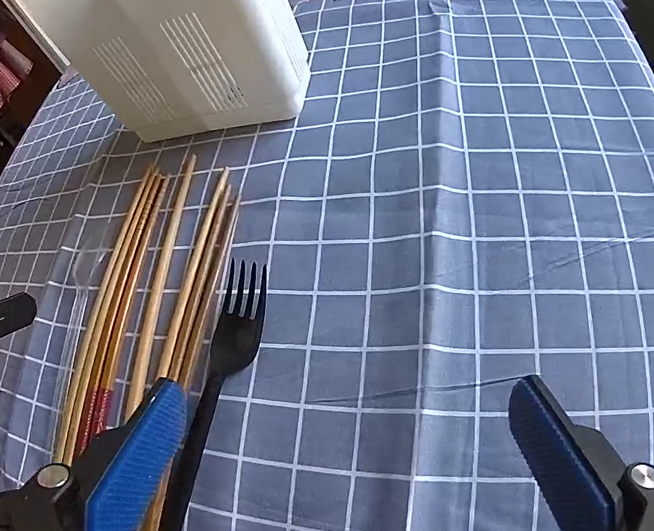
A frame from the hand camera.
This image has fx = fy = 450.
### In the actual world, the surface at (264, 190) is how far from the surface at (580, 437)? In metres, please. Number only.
0.209

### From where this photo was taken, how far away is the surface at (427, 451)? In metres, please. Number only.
0.164

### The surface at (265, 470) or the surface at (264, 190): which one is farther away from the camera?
surface at (264, 190)

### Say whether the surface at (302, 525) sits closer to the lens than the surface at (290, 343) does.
Yes

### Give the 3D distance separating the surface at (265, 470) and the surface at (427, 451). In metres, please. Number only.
0.071

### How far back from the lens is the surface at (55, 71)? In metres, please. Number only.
1.076

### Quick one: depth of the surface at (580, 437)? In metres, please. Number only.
0.077

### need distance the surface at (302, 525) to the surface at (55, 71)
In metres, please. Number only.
1.411

